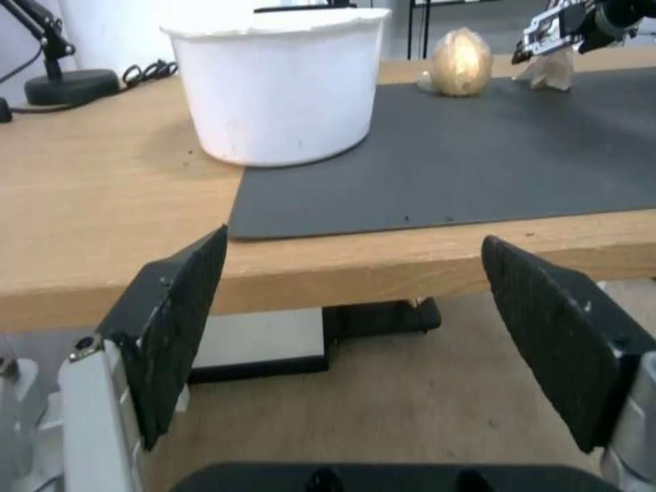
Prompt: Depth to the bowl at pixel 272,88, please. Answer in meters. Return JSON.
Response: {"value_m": 0.273}

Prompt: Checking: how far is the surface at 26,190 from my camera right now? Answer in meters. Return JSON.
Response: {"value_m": 0.315}

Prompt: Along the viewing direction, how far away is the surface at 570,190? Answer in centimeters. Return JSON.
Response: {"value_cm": 26.7}

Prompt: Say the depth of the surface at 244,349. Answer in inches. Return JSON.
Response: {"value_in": 45.7}

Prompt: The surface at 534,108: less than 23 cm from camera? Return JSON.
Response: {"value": false}

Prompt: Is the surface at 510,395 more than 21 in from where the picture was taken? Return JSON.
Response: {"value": true}

